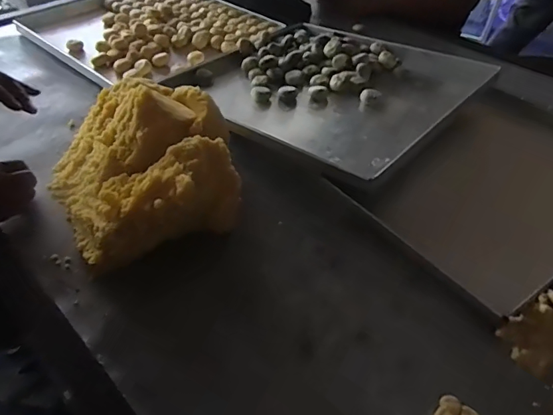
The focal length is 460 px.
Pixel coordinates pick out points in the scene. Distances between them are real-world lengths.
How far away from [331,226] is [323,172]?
8.3cm

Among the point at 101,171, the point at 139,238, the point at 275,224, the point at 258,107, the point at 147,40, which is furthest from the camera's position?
the point at 147,40

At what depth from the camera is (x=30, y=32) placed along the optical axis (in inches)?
40.84

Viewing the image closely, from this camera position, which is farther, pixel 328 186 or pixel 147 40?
pixel 147 40

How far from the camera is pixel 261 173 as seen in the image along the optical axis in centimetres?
73.8

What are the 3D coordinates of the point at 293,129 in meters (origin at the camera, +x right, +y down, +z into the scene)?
(0.029, -0.144, 0.849)

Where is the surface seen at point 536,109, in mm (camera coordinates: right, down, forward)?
(503, -194, 957)

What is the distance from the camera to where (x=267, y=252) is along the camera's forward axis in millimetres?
660

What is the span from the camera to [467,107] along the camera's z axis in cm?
98.8

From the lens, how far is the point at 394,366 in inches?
22.20

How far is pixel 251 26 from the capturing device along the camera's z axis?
44.79 inches

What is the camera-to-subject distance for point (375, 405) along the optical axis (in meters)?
0.53

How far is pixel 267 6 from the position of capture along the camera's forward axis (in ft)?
4.01

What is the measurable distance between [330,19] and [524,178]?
69.4 cm

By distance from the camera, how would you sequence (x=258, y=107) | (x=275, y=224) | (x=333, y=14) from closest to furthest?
(x=275, y=224), (x=258, y=107), (x=333, y=14)

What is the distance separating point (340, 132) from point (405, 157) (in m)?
0.15

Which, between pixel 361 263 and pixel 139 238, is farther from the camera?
pixel 361 263

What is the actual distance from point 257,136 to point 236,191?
138mm

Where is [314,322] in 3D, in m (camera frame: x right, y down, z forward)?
(0.045, 0.142, 0.600)

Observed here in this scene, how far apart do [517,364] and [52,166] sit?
737mm

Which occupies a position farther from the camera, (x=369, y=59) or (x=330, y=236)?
(x=369, y=59)

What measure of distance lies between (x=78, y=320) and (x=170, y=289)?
12.1cm

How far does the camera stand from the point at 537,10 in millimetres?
1917
